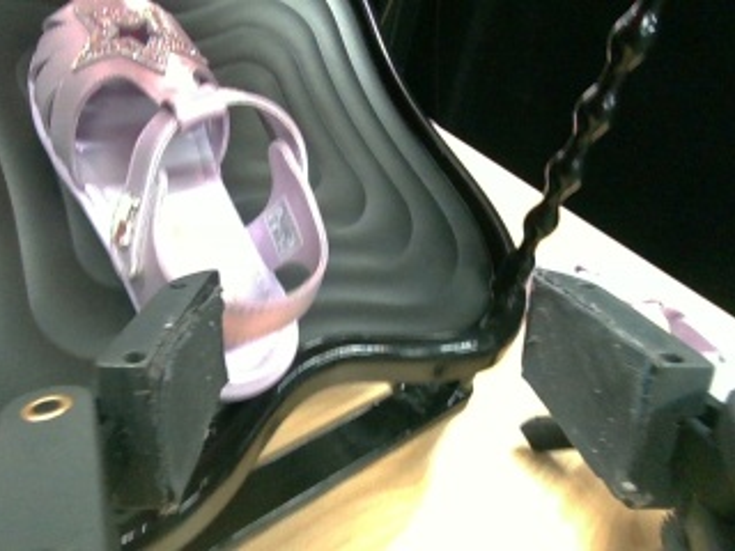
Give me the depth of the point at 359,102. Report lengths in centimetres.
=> ~28.5 centimetres
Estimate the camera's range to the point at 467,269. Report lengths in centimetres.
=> ~26.8 centimetres
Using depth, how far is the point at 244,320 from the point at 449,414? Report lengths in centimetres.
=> ~19.4 centimetres
